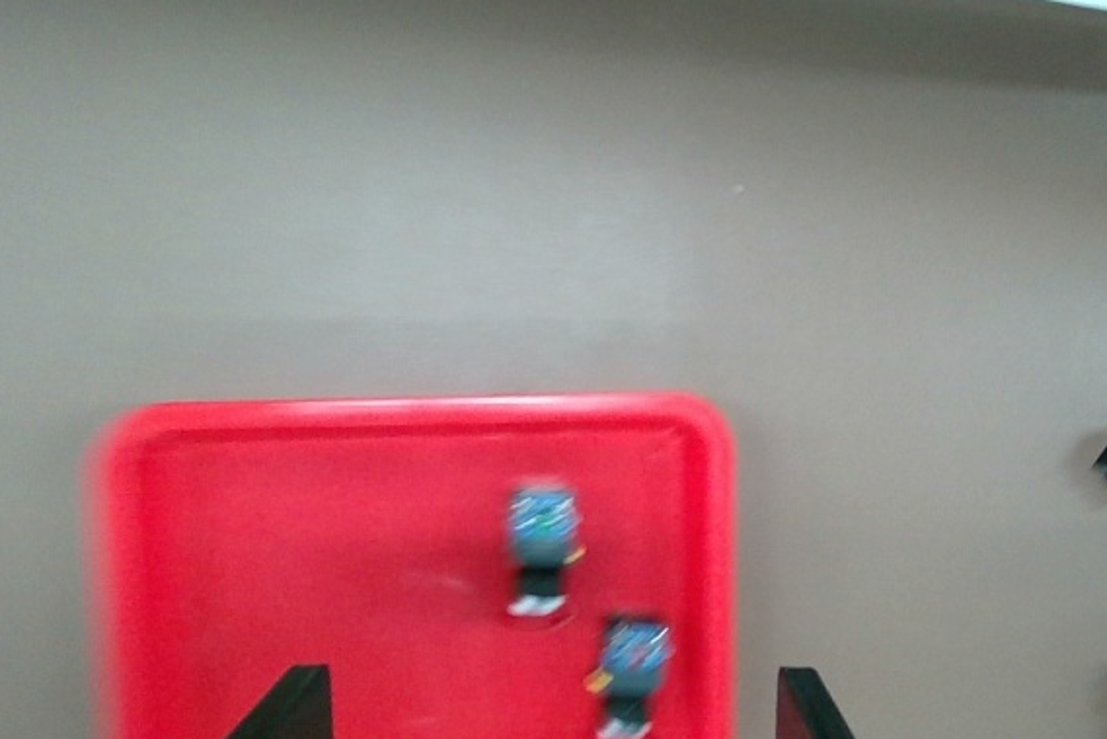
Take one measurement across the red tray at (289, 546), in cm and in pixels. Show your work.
Actual size: about 33.1 cm
Edges: (103, 635), (734, 621)
Size in pixels = sqrt((734 - 103)^2 + (635 - 621)^2) = 631 px
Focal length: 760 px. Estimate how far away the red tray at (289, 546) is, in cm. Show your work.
Distance = focal length * actual size / size in pixels = 760 * 33.1 / 631 = 39.9 cm
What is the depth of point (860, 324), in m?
0.469
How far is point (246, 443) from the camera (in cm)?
40.7
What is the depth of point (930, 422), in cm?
48.2
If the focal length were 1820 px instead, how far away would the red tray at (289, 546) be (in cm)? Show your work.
Distance = focal length * actual size / size in pixels = 1820 * 33.1 / 631 = 95.5 cm
